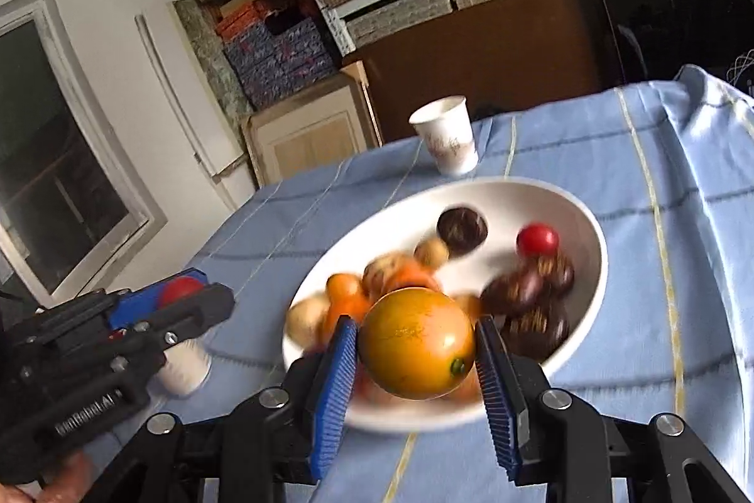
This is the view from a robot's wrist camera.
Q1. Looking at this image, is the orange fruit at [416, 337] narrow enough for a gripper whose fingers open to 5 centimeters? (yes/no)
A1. yes

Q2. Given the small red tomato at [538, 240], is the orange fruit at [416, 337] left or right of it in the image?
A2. left

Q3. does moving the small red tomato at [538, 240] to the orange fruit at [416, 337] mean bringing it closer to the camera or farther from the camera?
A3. closer

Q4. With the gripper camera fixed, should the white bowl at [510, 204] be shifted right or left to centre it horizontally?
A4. left

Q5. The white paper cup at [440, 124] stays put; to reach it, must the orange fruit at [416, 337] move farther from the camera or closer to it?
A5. farther

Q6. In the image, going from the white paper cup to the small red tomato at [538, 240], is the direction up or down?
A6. down

